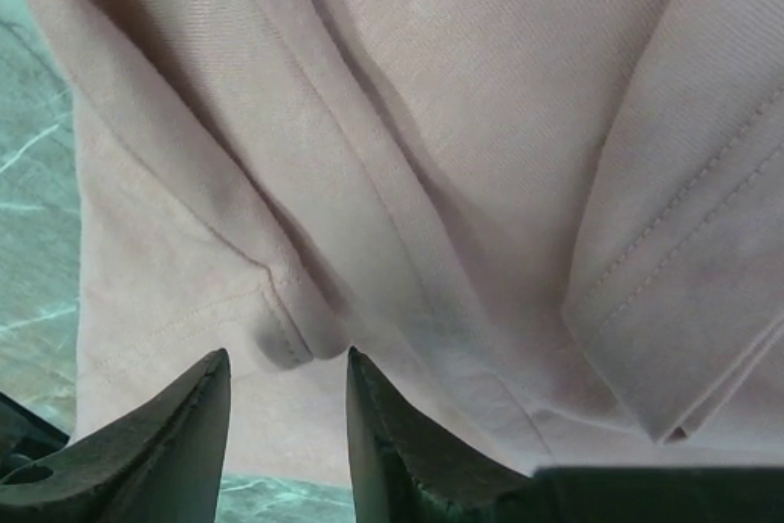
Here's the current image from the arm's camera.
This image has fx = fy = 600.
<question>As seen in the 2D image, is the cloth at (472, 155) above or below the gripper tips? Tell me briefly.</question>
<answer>In the 2D image, the cloth at (472, 155) is above the gripper tips.</answer>
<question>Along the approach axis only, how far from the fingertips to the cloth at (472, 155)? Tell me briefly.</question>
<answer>The axial distance from the jaws to the cloth at (472, 155) is 0.8 in.</answer>
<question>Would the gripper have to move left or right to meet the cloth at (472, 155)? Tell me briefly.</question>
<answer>To center on the cloth at (472, 155), the arm must translate right.</answer>
